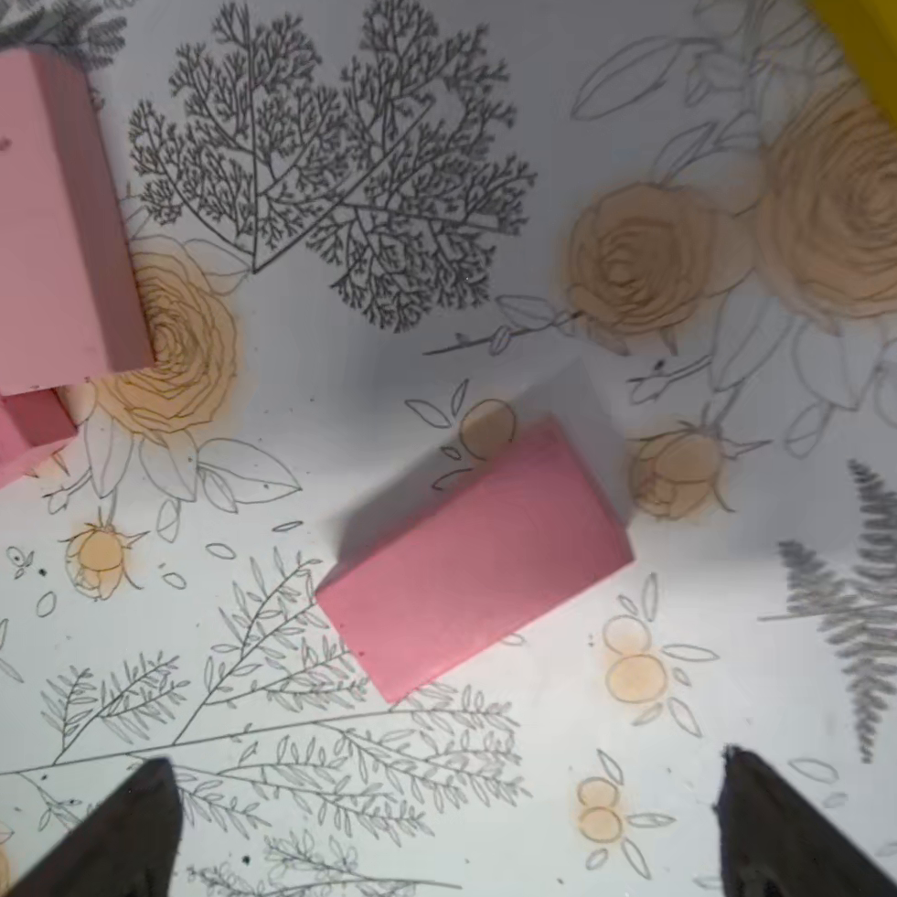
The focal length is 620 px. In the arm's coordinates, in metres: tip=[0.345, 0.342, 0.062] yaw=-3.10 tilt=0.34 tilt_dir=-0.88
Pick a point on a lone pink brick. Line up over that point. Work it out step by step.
Lone pink brick: pixel (475, 561)
Spot straight below the gripper: (481, 668)
Error right in the picture ≈ -0.001 m
Error up in the picture ≈ 0.022 m
Picture right, in the arm's axes = (cos(yaw), sin(yaw)) = (cos(-3.10), sin(-3.10)) = (-0.999, -0.042)
Picture up, in the arm's axes = (-sin(yaw), cos(yaw)) = (0.042, -0.999)
Move = error right · picture right + error up · picture up = -0.001 · (-0.999, -0.042) + 0.022 · (0.042, -0.999) = (0.002, -0.022) m
Target = tip + move = (0.345, 0.342) + (0.002, -0.022) = (0.347, 0.320) m
Length of the move = √(0.002² + (-0.022)²) = 0.022 m
Lined up already (within 0.02 m)? 0.022 ≥ 0.02, so no
